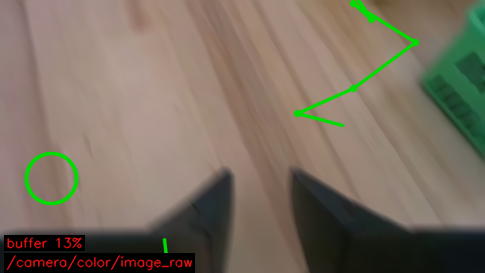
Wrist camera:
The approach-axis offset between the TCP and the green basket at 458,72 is 46 millimeters.
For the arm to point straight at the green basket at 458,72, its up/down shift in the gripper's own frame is 42 millimeters up.
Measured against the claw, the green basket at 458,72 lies right.
